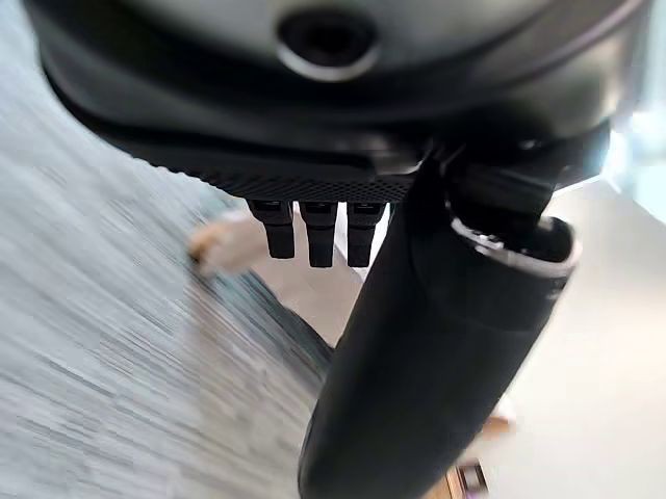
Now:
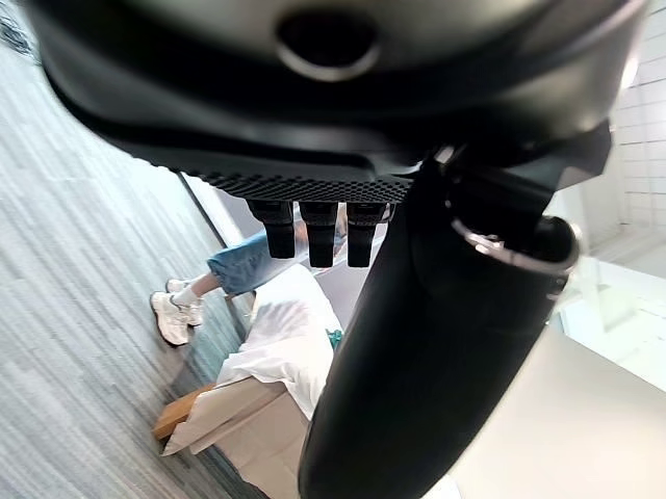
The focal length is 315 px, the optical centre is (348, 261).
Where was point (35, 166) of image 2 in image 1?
out of view
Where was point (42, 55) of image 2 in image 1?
on the gripper
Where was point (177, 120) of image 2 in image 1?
on the gripper
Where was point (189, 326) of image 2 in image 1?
hidden
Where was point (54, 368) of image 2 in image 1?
[63, 195]
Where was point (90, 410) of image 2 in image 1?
[115, 241]
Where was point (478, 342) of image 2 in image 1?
on the gripper
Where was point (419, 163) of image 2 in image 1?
on the gripper
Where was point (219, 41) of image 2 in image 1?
on the gripper
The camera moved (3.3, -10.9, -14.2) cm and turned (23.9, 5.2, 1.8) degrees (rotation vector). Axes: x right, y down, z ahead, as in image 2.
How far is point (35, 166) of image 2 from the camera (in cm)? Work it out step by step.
In image 1: out of view, so can't triangulate
Depth by eye ≈ 103.1 cm
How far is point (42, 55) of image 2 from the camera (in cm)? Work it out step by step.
In image 1: it moves with the camera, so can't triangulate
Depth by eye ≈ 5.7 cm
